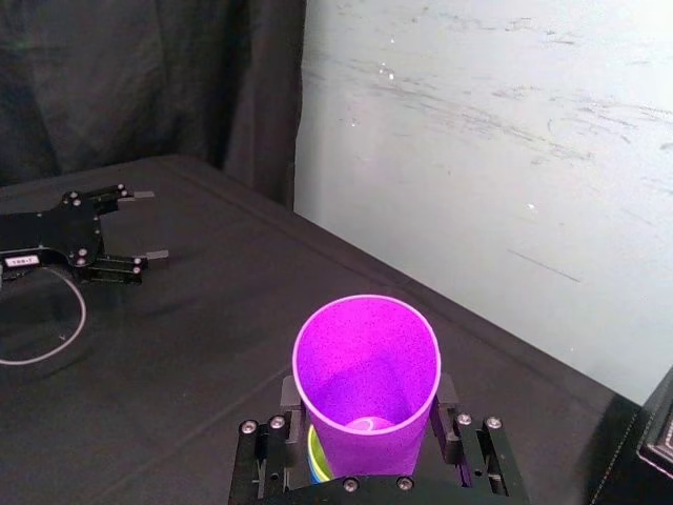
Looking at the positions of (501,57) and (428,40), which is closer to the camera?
(501,57)

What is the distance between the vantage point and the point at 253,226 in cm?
62.6

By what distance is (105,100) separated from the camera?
2.326 feet

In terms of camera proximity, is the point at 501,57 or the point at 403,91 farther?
the point at 403,91

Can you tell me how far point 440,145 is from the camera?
0.742 meters

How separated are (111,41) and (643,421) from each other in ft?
2.781

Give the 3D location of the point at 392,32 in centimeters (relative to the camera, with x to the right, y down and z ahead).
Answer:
(9.3, -40.5, 73.3)

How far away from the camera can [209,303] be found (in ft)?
1.554

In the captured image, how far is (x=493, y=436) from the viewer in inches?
5.81

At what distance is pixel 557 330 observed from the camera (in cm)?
69.6

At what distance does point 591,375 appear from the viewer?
0.679 meters

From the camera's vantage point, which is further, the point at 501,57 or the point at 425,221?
the point at 425,221

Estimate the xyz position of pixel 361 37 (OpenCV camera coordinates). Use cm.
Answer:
(3.9, -42.3, 78.5)

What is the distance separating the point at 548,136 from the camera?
0.605m

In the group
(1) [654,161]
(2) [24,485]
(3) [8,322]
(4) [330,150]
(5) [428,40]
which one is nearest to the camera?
(2) [24,485]

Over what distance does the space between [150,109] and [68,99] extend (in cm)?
12.7

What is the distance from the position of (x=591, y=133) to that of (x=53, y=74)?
0.819 metres

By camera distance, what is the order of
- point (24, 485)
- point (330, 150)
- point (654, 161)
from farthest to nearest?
1. point (330, 150)
2. point (654, 161)
3. point (24, 485)

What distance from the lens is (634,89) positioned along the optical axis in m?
0.514

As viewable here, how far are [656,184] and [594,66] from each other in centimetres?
17.3

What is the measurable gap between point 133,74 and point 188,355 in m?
0.554

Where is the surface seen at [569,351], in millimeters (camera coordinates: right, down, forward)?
(386, 157, 694)

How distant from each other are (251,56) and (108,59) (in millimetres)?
247
